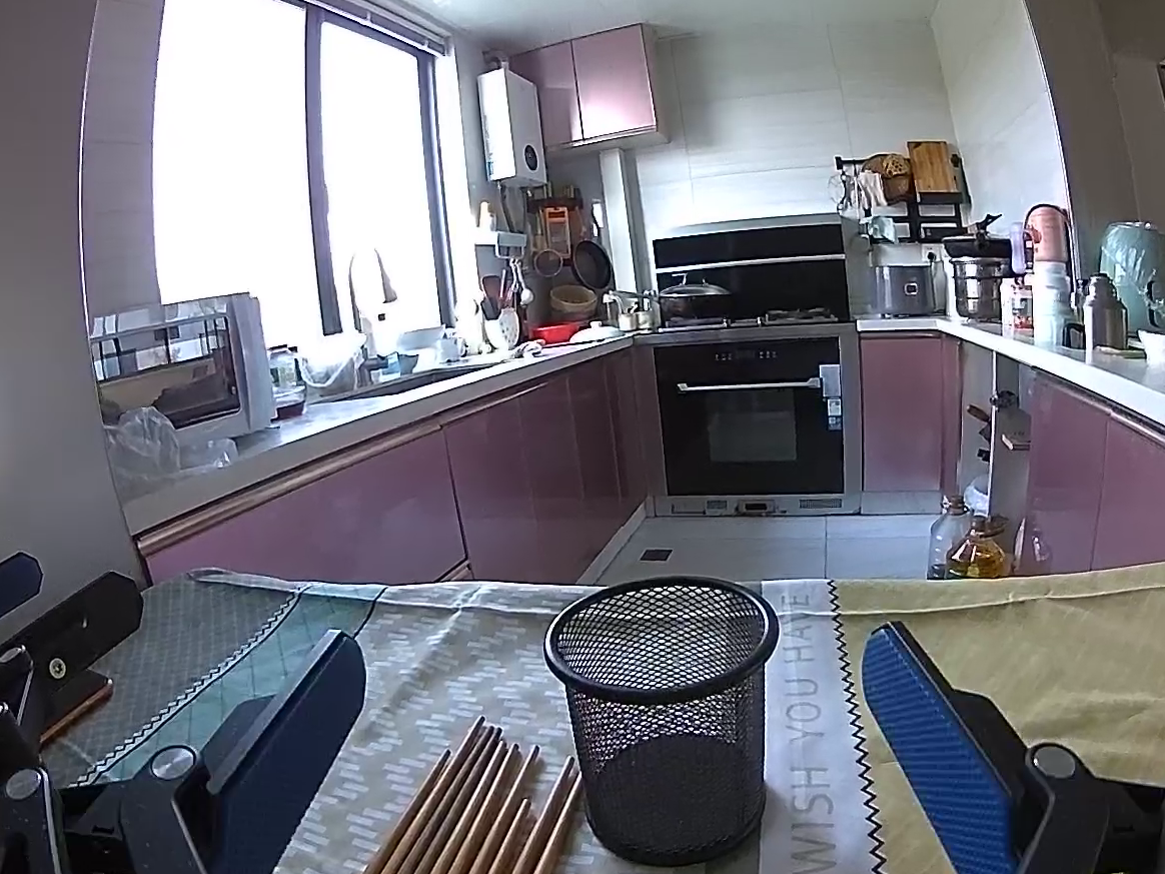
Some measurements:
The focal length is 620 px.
> Exceeds 0.34 metres in width: the oven at <759, 419>? Answer yes or no.
yes
> Which is nearest the camera out of the oven at <759, 419> and the yellow cloth?
yellow cloth
